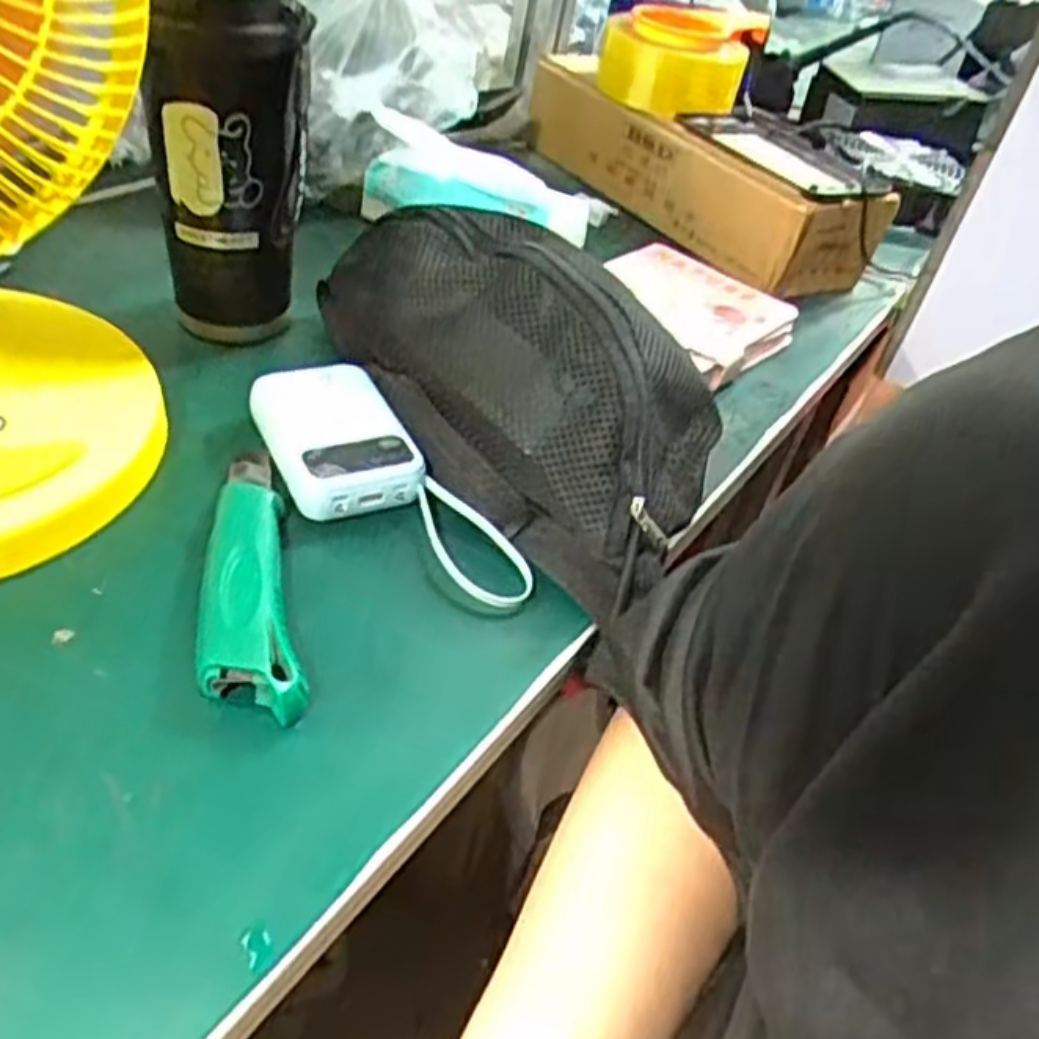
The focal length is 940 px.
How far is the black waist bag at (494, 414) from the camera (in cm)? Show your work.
Edges: (344, 250), (663, 569)
Physical size parallel to the image plane ≈ 23.7 cm
Apparent size = √((663 - 344)² + (569 - 250)²) = 451 px
Distance from the camera = focal length × physical size / apparent size = 940 × 23.7 / 451 = 49.4 cm
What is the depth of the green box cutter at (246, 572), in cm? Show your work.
Edges: (241, 458), (279, 724)
Physical size parallel to the image plane ≈ 11.8 cm
Apparent size = √((279 - 241)² + (724 - 458)²) = 269 px
Distance from the camera = focal length × physical size / apparent size = 940 × 11.8 / 269 = 41.2 cm
